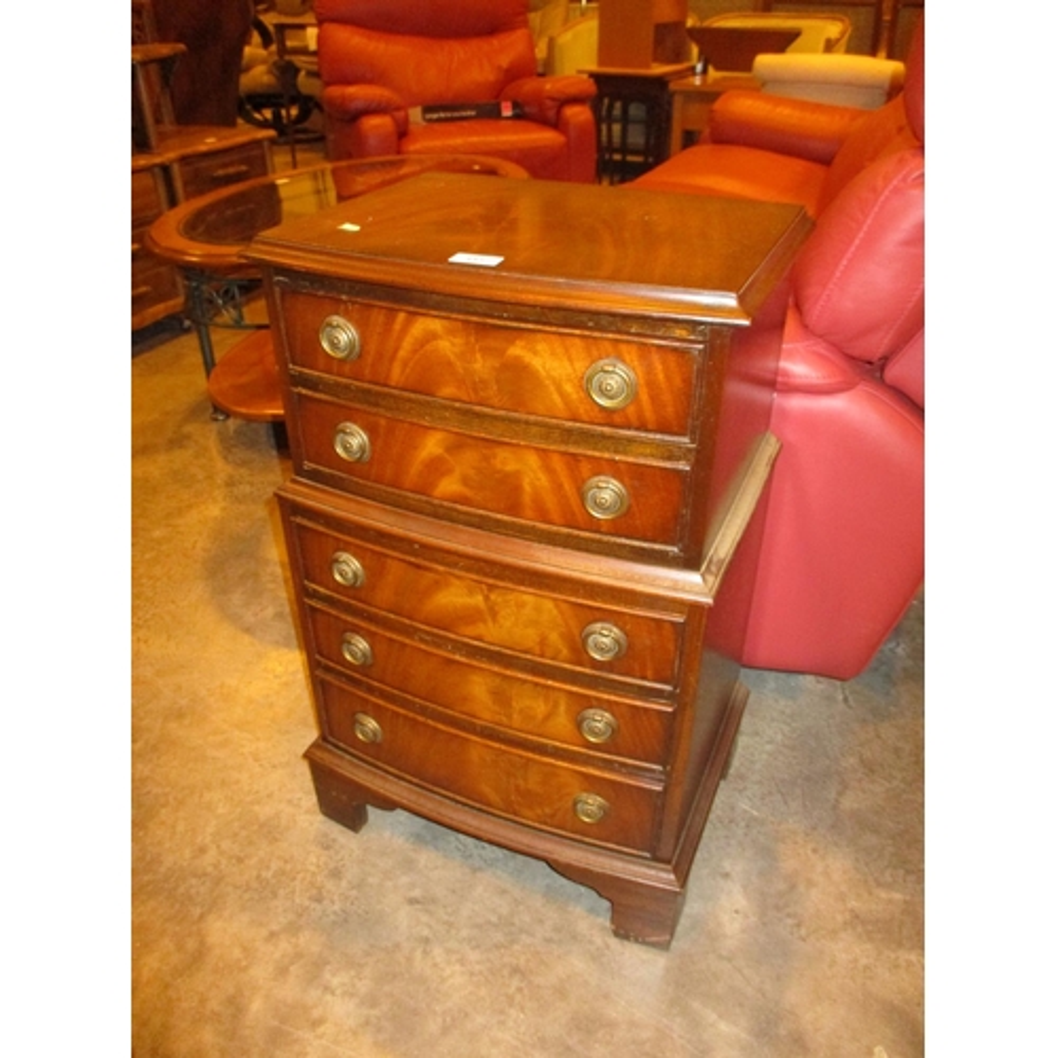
Prompt: Determine whether the wooden cabinet at (530, 511) is narrower than 0.3 m.
Response: no

Prompt: which one closer to camera, the wooden cabinet at (530, 511) or the red leather armchair at (838, 369)?
Response: wooden cabinet

Prompt: How long does the drawer front at (494, 362) measure from end to end (meters)? Number only.
Response: 0.4

